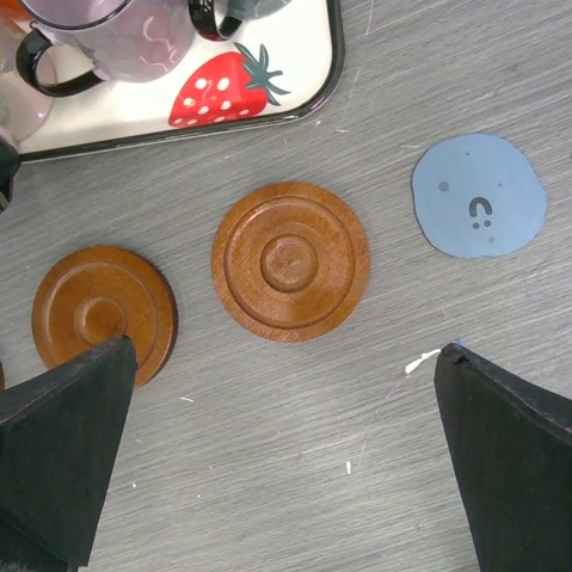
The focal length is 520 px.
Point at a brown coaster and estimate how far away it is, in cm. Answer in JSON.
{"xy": [289, 252], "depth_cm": 35.7}
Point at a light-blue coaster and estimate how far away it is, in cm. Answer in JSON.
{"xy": [479, 190], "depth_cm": 34.4}
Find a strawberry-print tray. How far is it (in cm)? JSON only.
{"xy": [251, 81], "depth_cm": 36.3}
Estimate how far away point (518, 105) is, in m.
0.34
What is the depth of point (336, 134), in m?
0.36
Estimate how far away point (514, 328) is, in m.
0.34
